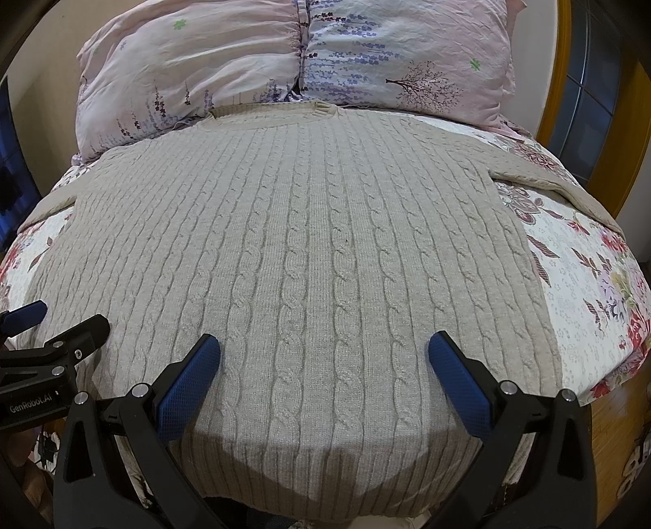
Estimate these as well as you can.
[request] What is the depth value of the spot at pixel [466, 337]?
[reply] ~11.1 centimeters.
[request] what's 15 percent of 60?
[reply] 15 percent of 60 is 9.
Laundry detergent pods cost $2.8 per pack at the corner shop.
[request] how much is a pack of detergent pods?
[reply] $2.8 per pack
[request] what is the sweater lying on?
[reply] It's lying on the bed, on top of the floral bedding.
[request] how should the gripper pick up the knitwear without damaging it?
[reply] Pinch a fold of the fabric gently and lift slowly so the knit doesn't snag or stretch.
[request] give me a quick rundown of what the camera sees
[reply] A beige cable-knit sweater is spread out on a bed with floral bedding, with two pale printed pillows at the top. Black gripper jaws with blue pads reach in from the bottom of the frame. There's some wood trim and a wood-toned floor visible on the right.
